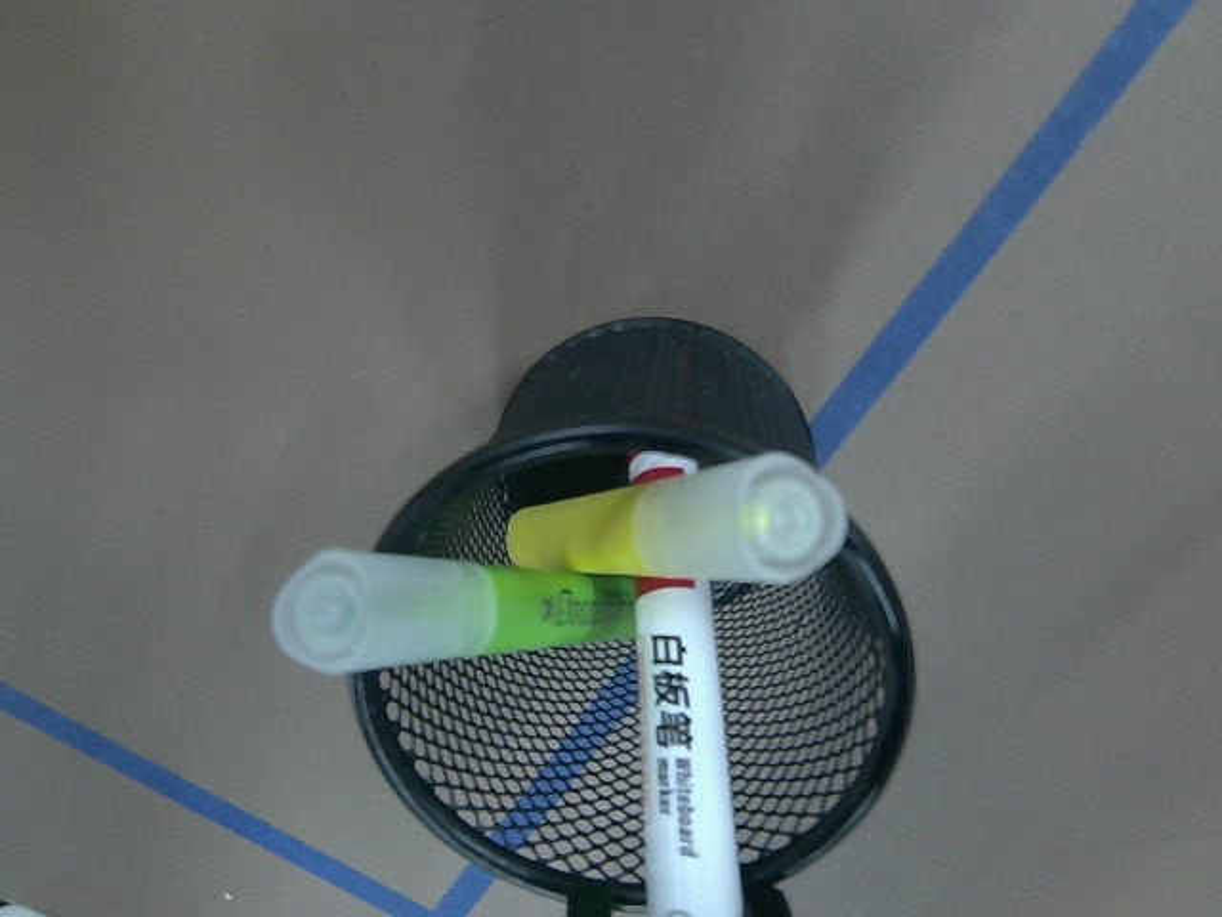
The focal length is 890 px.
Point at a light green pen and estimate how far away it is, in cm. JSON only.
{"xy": [358, 610], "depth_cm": 11.5}
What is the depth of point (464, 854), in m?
0.154
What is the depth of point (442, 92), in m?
0.202
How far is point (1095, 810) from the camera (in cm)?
25.2
